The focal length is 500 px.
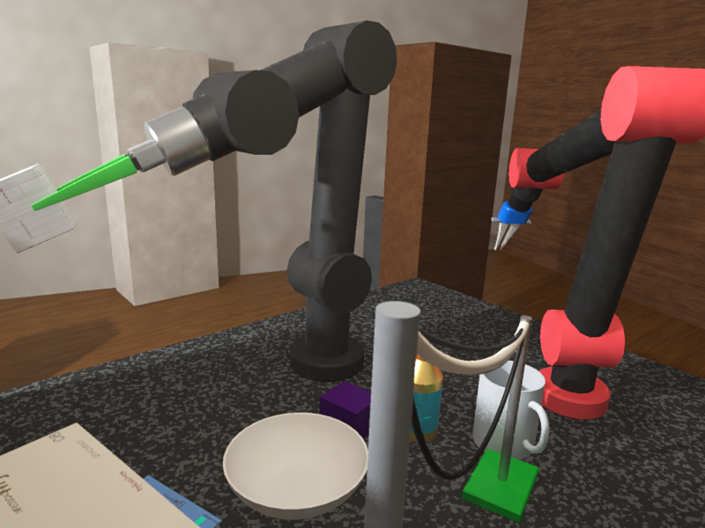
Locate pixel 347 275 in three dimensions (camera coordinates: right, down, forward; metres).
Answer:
(-0.008, 0.020, 0.854)

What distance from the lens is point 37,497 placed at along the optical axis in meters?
0.245

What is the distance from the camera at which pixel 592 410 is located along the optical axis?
2.628 feet

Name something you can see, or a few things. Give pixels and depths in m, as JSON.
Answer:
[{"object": "box", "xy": [23, 216], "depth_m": 0.584}, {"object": "block", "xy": [348, 407], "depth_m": 0.727}, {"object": "mug", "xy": [524, 415], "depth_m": 0.689}, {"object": "bowl", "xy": [295, 465], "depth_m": 0.677}]

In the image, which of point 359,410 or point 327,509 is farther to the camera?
point 359,410

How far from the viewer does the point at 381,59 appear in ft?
2.563

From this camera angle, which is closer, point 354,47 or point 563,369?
point 354,47

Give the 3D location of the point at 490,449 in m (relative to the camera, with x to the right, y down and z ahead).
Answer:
(0.196, 0.264, 0.716)

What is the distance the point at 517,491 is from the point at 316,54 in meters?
0.656

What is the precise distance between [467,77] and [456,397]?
1.436 meters

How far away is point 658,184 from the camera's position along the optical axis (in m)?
0.660

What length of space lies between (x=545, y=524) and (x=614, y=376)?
0.450m

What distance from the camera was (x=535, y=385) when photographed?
0.736 metres

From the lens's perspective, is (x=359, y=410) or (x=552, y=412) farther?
(x=552, y=412)

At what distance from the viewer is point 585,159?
0.843 meters

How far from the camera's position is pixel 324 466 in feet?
2.211

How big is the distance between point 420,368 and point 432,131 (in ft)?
4.345

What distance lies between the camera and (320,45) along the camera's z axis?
0.757 metres
